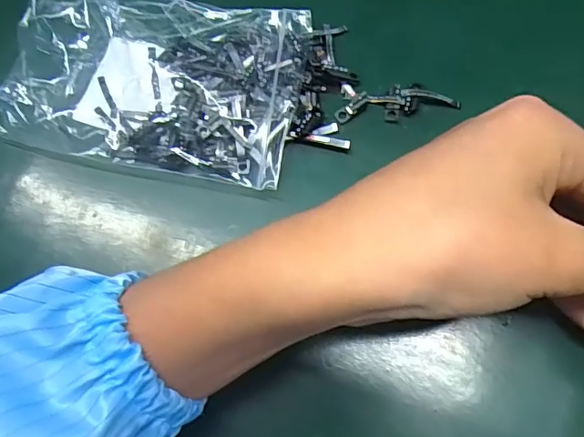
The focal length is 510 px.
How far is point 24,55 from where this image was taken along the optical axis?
24.0cm

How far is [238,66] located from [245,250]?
113mm

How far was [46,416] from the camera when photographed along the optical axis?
13.8 centimetres

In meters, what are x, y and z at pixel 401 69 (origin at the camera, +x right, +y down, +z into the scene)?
(0.053, -0.072, 0.244)

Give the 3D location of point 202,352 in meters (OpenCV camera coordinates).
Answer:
(-0.026, 0.039, 0.150)

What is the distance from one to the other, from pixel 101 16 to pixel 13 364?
6.59 inches

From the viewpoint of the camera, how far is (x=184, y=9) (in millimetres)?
242

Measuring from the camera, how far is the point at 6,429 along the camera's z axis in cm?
13.1

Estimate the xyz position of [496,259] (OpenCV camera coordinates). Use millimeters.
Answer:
(59, 12, 147)

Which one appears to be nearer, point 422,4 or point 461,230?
point 461,230

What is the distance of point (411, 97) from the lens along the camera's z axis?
234 mm

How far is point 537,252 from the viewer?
14.8cm

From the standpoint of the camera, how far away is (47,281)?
0.16 m

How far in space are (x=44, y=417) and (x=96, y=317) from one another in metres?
0.03

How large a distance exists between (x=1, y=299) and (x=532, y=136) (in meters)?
0.17

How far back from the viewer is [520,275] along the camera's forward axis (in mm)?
150

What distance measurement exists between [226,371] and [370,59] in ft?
0.53

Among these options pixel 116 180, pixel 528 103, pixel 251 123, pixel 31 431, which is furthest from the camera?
pixel 116 180

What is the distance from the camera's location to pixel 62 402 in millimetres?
143

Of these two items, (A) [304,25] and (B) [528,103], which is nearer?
(B) [528,103]

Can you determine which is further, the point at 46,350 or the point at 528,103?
the point at 528,103

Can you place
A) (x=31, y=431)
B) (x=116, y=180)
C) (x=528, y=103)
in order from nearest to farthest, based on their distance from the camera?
(x=31, y=431) → (x=528, y=103) → (x=116, y=180)

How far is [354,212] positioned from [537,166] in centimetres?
5.9
